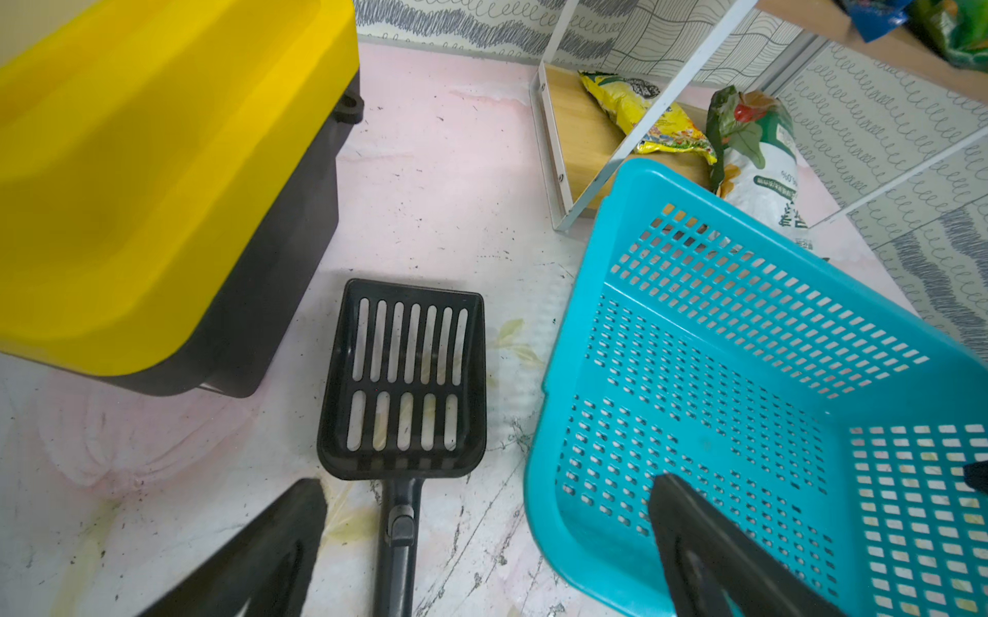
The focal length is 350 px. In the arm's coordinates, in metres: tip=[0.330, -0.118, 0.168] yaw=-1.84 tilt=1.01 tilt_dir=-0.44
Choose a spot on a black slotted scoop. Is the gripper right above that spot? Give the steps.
Black slotted scoop: pixel (403, 422)
Going straight down, the gripper lands at: (428, 506)
Offset right in the picture ≈ -0.021 m
Offset up in the picture ≈ 0.046 m
Picture right, in the arm's axes = (cos(yaw), sin(yaw)) = (cos(-1.84), sin(-1.84)) = (-0.266, -0.964)
Picture up, in the arm's axes = (-sin(yaw), cos(yaw)) = (0.964, -0.266)
Move = offset right × picture right + offset up × picture up = -0.021 × (-0.266, -0.964) + 0.046 × (0.964, -0.266) = (0.050, 0.008) m
Target = tip + move = (0.330, -0.118) + (0.050, 0.008) = (0.380, -0.110) m
Distance to move = √(0.050² + 0.008²) = 0.051 m
Lined up (within 0.02 m)? 0.051 ≥ 0.02, so no
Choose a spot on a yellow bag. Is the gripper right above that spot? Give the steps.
Yellow bag: pixel (625, 97)
Going straight down, the gripper lands at: (428, 506)
Offset right in the picture ≈ 0.167 m
Offset up in the picture ≈ 0.348 m
Picture right, in the arm's axes = (cos(yaw), sin(yaw)) = (cos(-1.84), sin(-1.84)) = (-0.266, -0.964)
Picture up, in the arm's axes = (-sin(yaw), cos(yaw)) = (0.964, -0.266)
Move = offset right × picture right + offset up × picture up = 0.167 × (-0.266, -0.964) + 0.348 × (0.964, -0.266) = (0.291, -0.254) m
Target = tip + move = (0.330, -0.118) + (0.291, -0.254) = (0.621, -0.372) m
Distance to move = √(0.291² + (-0.254)²) = 0.386 m
Lined up (within 0.02 m)? 0.386 ≥ 0.02, so no
